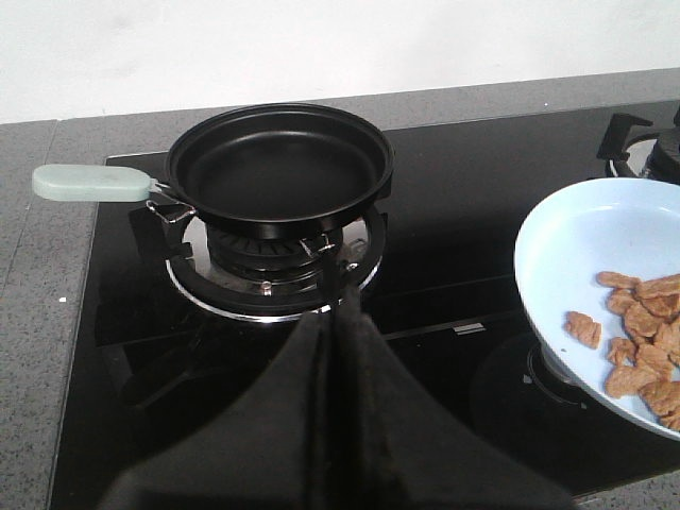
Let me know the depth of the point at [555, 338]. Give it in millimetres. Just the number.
300
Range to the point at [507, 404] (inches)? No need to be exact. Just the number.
13
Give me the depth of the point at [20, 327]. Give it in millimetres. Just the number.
365
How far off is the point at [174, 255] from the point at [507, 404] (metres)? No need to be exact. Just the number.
0.26
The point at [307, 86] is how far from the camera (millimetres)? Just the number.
646
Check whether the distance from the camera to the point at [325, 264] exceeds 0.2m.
yes
